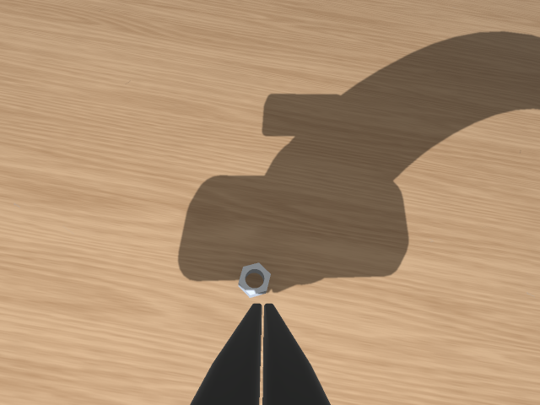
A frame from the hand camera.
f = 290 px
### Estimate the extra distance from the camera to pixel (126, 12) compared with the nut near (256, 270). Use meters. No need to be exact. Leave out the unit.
0.11

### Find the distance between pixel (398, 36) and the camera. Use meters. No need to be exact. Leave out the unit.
0.30

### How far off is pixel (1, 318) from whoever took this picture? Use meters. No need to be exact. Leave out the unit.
0.15

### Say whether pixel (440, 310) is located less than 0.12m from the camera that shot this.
no

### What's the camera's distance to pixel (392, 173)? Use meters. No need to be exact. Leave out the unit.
0.22

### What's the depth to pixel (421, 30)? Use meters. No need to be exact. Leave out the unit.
0.30

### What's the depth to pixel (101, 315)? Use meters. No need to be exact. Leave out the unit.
0.15

